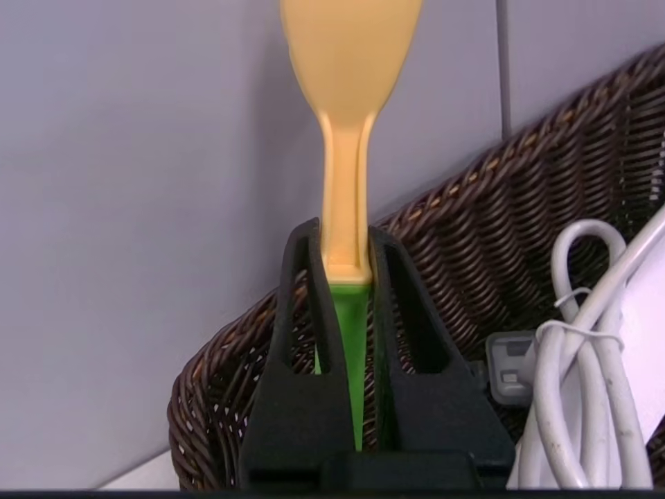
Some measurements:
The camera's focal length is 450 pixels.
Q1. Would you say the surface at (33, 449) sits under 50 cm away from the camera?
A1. yes

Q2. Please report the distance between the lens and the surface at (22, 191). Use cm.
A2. approximately 14.0 cm

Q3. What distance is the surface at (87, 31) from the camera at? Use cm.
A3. approximately 11.9 cm

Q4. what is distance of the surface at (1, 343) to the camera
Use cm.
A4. approximately 17.7 cm

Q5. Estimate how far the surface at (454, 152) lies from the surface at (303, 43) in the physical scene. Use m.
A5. approximately 0.110 m

